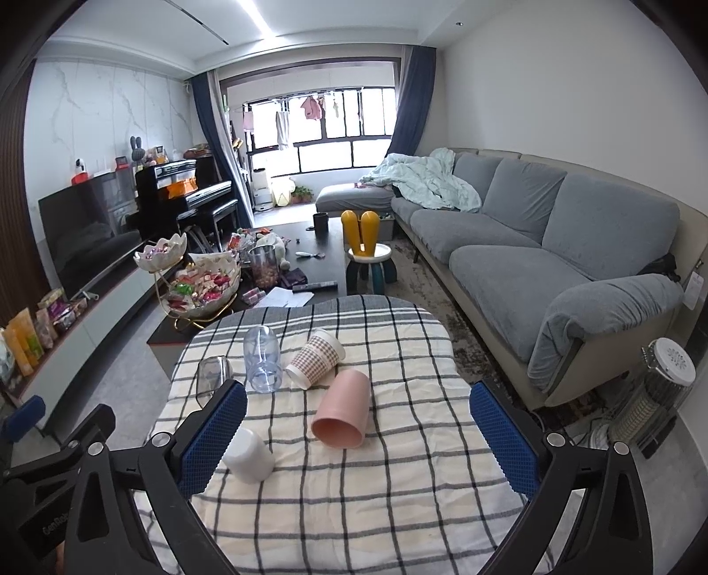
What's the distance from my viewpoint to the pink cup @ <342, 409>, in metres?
0.3 meters.
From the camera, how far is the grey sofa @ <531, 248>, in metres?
1.2 meters.
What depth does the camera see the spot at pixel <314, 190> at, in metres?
4.6 meters.
